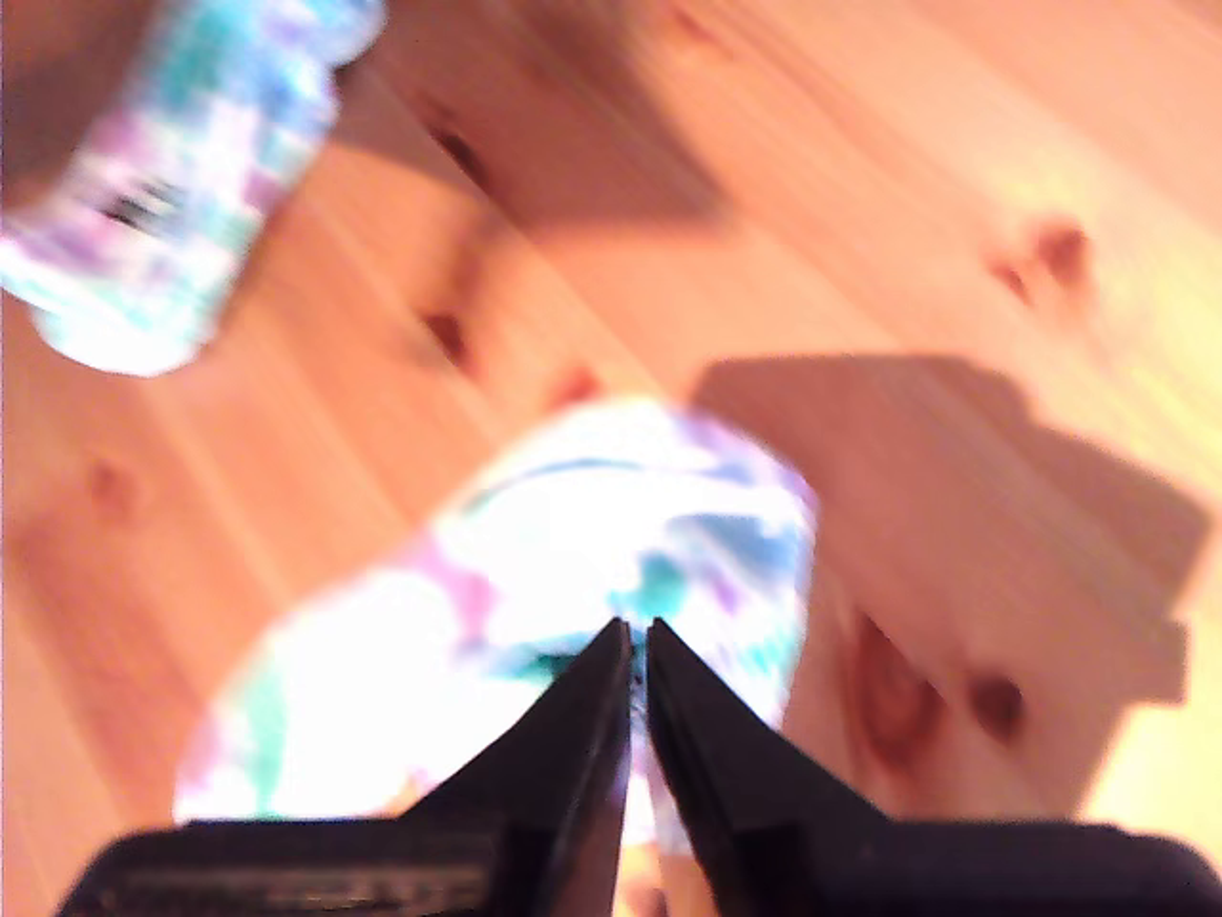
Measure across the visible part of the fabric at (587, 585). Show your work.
Physical size: about 17.1 cm
Endpoints: (248, 662), (813, 535)
Size in the image = sqrt((813 - 248)^2 + (662 - 535)^2) = 579 px
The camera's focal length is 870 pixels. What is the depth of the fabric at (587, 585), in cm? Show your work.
Depth = focal length * physical size / size in the image = 870 * 17.1 / 579 = 25.7 cm
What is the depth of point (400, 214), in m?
0.320
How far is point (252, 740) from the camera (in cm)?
23.8
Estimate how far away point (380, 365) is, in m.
0.308
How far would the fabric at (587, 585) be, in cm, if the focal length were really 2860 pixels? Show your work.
Depth = focal length * physical size / size in the image = 2860 * 17.1 / 579 = 84.5 cm
